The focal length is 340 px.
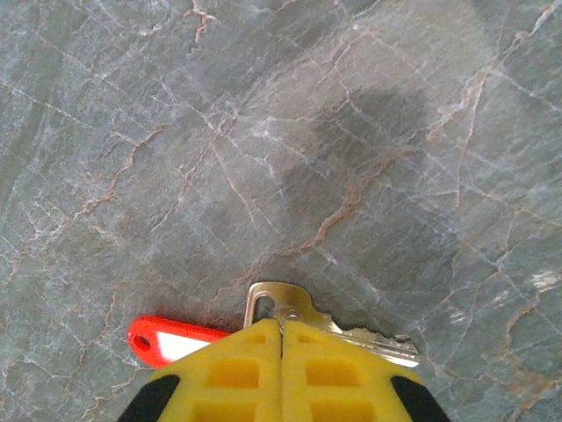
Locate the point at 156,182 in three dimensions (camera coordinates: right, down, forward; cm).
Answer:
(-3.9, -0.8, 10.6)

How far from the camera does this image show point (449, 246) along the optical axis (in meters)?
0.090

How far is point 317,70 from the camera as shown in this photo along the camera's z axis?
0.089 meters

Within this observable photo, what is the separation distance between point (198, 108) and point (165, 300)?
6.3 cm

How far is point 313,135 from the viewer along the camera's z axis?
92 millimetres

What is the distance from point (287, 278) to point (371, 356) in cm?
3.7

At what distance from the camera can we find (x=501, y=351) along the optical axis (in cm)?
9.3

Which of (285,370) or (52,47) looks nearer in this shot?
(285,370)

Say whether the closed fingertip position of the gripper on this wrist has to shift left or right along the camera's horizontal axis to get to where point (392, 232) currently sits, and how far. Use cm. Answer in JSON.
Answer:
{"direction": "right", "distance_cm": 2.9}

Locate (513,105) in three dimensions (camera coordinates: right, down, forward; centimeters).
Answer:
(5.4, -2.4, 8.0)

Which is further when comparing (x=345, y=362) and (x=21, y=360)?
(x=21, y=360)

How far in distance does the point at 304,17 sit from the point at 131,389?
0.448 ft

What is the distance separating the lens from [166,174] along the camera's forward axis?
104mm

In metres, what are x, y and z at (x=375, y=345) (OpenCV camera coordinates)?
(0.026, 0.040, 0.099)

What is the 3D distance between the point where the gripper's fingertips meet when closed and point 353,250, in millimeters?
30

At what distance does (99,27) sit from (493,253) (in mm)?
126

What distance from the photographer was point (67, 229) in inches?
4.61

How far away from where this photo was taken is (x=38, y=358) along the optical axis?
0.133 meters

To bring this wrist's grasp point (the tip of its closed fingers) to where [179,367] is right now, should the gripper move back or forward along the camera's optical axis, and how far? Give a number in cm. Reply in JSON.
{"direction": "back", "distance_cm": 2.6}

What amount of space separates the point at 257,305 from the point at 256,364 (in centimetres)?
3.7

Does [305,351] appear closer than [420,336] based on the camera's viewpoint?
Yes

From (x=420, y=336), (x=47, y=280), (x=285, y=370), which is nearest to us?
(x=285, y=370)

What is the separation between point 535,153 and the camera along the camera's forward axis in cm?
8.1

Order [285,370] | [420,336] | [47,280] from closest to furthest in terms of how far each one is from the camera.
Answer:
[285,370] → [420,336] → [47,280]

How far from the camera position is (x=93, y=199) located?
112mm

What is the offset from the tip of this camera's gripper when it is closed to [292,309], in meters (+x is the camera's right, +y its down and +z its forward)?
(0.002, -0.005, 0.008)
